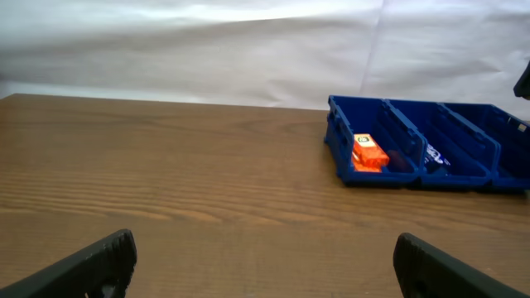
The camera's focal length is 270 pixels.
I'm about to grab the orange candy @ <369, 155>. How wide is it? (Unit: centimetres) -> 4.6 cm
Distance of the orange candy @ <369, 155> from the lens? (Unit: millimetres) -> 385 mm
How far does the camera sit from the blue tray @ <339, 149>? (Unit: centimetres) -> 40.7 cm
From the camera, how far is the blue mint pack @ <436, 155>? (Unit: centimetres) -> 40.3 cm
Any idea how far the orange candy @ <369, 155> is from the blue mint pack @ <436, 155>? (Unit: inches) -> 4.4 in
